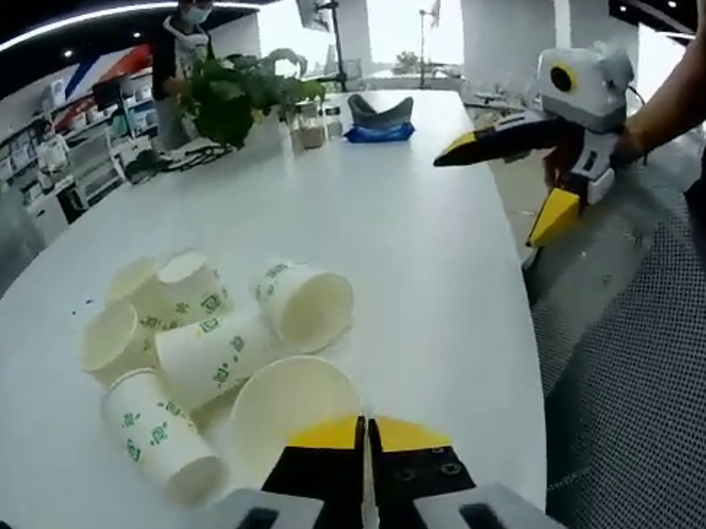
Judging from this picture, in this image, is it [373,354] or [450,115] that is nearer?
[373,354]

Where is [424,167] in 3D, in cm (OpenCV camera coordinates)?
(13.8, -19.1, 56.9)

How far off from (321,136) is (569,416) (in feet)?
2.544

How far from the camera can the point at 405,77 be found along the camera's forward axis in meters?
2.907

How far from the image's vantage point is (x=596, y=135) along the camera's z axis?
0.178m

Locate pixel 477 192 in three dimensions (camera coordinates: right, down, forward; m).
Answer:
(0.206, -0.122, 0.472)

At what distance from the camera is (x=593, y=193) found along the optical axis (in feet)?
0.551

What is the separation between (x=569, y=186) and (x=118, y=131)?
4360mm

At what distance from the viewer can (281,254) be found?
385 mm

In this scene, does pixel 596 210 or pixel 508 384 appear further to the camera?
pixel 596 210

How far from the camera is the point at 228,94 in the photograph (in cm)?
56.9

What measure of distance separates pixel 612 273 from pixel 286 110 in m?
0.766

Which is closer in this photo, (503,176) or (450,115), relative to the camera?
(450,115)

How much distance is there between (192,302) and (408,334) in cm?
19.3

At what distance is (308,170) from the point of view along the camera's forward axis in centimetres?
62.2

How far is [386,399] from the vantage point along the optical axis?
0.218 m

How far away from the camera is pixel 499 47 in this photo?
376.3 cm

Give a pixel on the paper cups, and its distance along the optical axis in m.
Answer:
(206, 352), 0.198 m
